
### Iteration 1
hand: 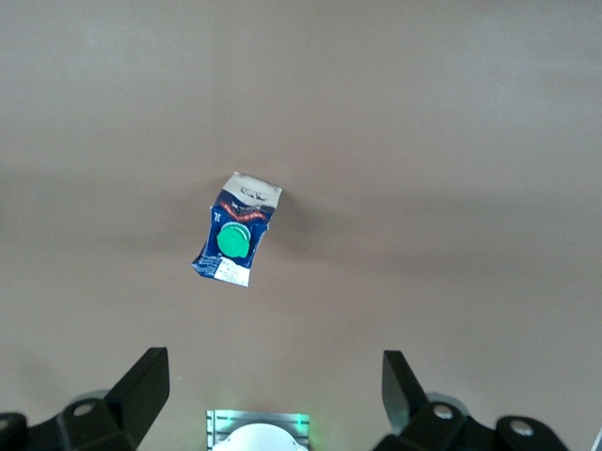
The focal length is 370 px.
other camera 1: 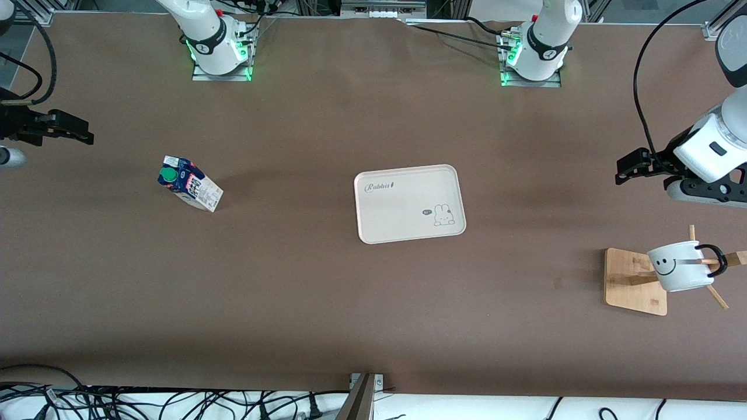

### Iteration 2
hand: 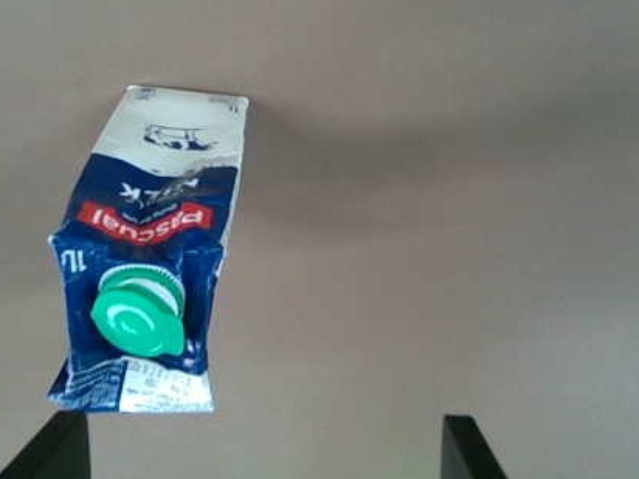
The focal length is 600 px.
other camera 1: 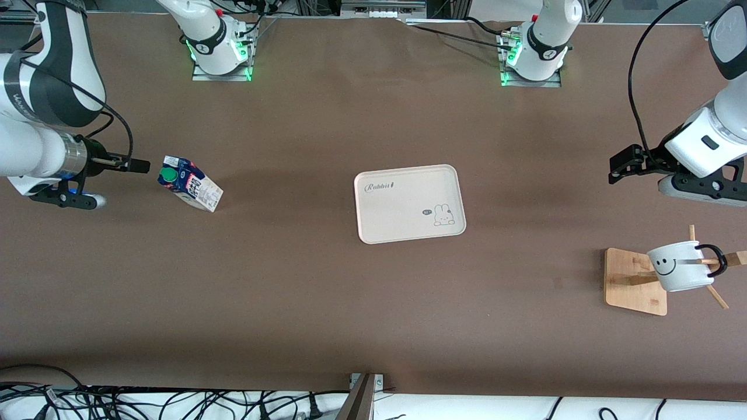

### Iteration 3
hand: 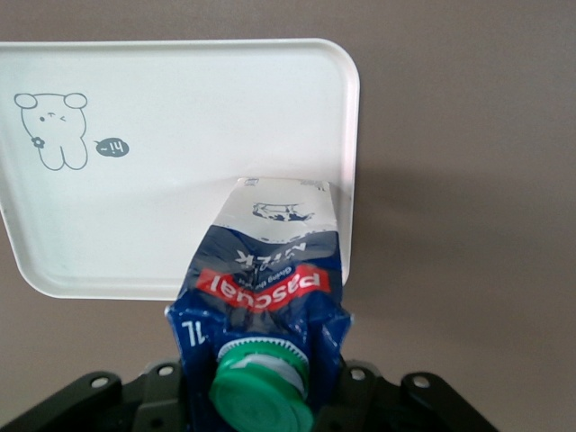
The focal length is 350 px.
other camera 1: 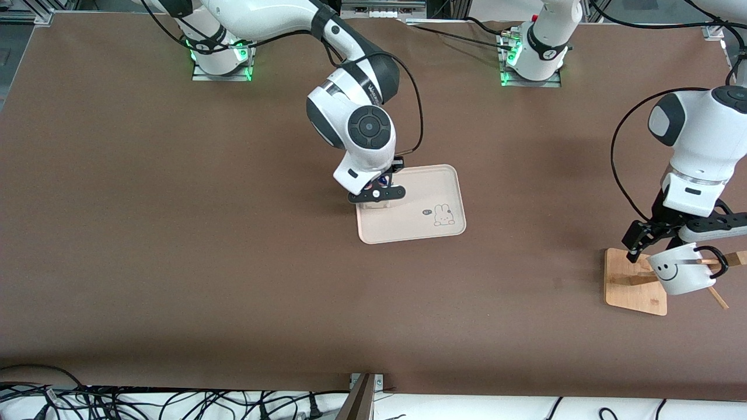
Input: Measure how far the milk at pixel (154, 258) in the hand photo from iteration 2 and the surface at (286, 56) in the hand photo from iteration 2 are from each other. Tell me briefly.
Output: Roughly 19.0 centimetres.
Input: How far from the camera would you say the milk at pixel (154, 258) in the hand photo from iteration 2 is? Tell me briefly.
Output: The depth is 22.2 centimetres.
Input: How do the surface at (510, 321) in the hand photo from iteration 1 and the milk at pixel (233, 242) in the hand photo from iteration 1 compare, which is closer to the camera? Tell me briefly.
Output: Pretty sure it's the milk at pixel (233, 242) in the hand photo from iteration 1.
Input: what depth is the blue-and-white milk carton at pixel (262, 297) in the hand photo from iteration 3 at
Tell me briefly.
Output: 13.4 centimetres, roughly.
